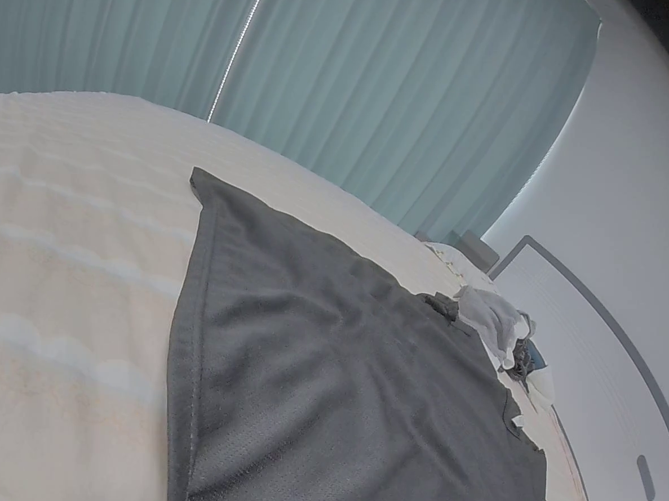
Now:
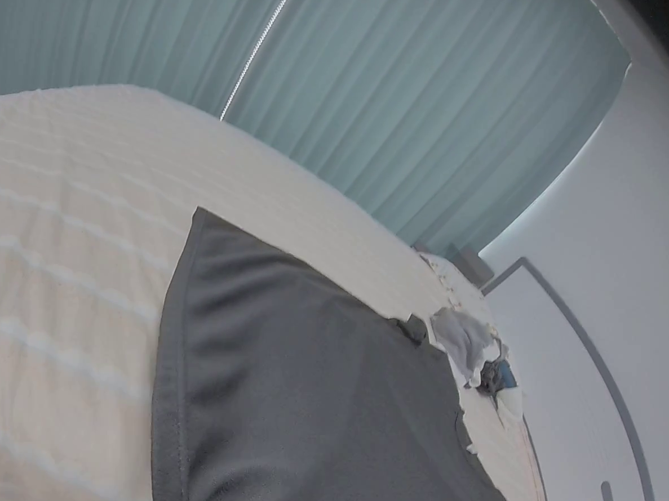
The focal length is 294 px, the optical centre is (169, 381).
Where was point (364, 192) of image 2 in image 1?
[360, 185]
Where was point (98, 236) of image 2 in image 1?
[65, 195]
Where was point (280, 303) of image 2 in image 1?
[303, 266]
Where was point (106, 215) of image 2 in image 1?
[77, 178]
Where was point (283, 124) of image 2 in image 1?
[270, 124]
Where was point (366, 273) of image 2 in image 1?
[382, 253]
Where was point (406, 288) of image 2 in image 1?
[421, 271]
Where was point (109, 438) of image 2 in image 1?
[57, 451]
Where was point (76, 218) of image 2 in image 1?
[40, 180]
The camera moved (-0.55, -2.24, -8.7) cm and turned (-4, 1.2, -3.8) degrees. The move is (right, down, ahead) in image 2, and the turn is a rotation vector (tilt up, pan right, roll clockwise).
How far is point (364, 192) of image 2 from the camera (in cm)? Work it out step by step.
Match in image 1: (360, 185)
Lens distortion: too large to triangulate
Depth ≈ 124.4 cm
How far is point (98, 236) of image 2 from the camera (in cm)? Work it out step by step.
Match in image 1: (65, 195)
Lens distortion: too large to triangulate
Depth ≈ 28.5 cm
